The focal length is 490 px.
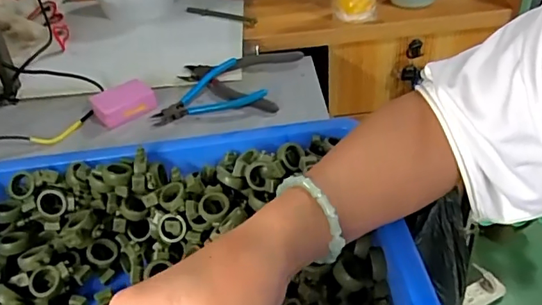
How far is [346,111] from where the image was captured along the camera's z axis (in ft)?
2.995

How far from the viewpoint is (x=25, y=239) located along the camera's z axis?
0.435 meters

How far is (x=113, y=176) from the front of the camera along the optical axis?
43.6cm

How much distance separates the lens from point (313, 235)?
289 mm

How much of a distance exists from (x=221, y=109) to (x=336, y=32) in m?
0.282

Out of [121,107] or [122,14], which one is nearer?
[121,107]

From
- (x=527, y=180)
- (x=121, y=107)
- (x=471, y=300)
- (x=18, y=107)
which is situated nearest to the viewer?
(x=527, y=180)

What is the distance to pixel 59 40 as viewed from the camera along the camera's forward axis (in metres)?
0.823

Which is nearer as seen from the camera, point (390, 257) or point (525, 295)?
point (390, 257)

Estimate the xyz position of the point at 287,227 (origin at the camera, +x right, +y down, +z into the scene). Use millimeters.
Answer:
(9, 41, 271)

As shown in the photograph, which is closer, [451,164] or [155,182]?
[451,164]

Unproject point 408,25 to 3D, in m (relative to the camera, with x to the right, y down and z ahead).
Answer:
(0.226, -0.209, 0.813)

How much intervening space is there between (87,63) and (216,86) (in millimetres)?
239

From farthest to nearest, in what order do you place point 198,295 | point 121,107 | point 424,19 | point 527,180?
1. point 424,19
2. point 121,107
3. point 527,180
4. point 198,295

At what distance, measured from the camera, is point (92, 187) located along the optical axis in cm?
44.9

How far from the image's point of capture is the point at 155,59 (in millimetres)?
802

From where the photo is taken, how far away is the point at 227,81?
71.9 cm

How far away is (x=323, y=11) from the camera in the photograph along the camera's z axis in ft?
2.818

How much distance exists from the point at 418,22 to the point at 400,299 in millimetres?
584

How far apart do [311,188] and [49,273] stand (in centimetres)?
25.5

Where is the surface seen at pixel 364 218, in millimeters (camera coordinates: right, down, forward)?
(64, 45, 342)

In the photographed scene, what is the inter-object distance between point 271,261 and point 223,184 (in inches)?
7.76

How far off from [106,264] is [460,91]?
321 millimetres
